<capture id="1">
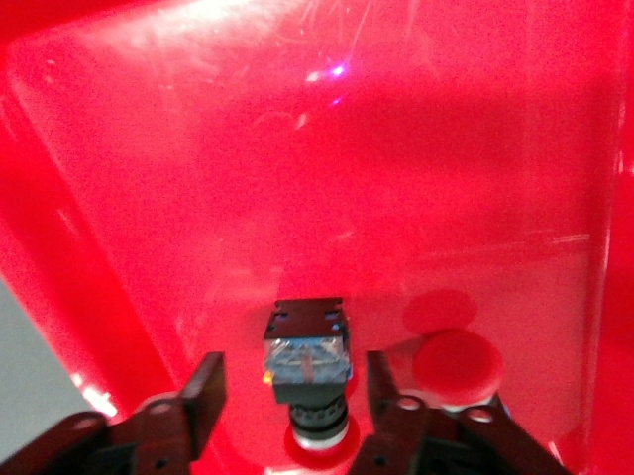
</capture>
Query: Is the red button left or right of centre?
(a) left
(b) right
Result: b
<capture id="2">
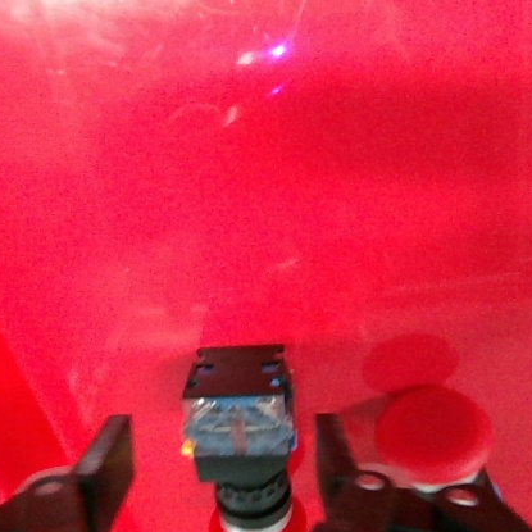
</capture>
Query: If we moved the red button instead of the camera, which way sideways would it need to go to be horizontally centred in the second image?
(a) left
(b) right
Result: a
